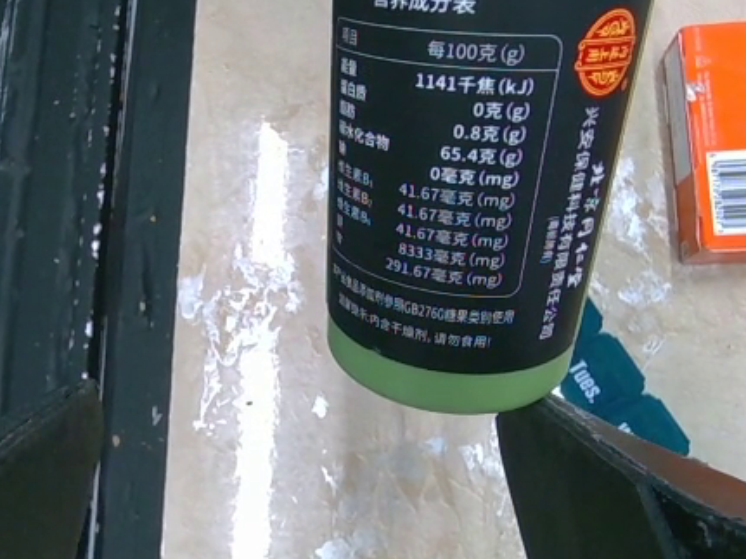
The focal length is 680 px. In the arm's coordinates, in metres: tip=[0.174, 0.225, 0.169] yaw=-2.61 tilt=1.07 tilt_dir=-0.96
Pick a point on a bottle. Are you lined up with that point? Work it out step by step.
Bottle: at (488, 33)
Where the gripper would land if lowered straight down: (353, 419)
Error right in the picture ≈ 0.036 m
Error up in the picture ≈ 0.043 m
Picture right, in the arm's axes = (cos(yaw), sin(yaw)) = (cos(-2.61), sin(-2.61)) = (-0.862, -0.507)
Picture up, in the arm's axes = (-sin(yaw), cos(yaw)) = (0.507, -0.862)
Move = error right × picture right + error up × picture up = 0.036 × (-0.862, -0.507) + 0.043 × (0.507, -0.862) = (-0.009, -0.055) m
Target = tip + move = (0.174, 0.225) + (-0.009, -0.055) = (0.165, 0.170) m
Distance to move = √((-0.009)² + (-0.055)²) = 0.056 m
Lined up (within 0.02 m)? 0.056 ≥ 0.02, so no
